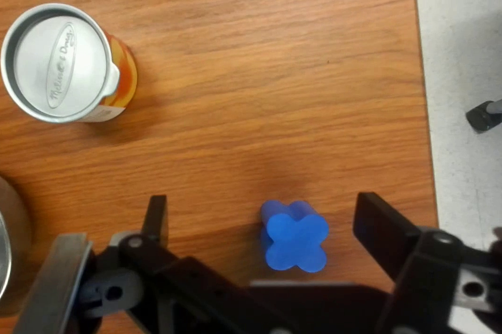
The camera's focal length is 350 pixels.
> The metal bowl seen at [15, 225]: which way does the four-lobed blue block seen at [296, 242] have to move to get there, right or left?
left
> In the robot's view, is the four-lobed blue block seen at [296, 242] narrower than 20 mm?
No
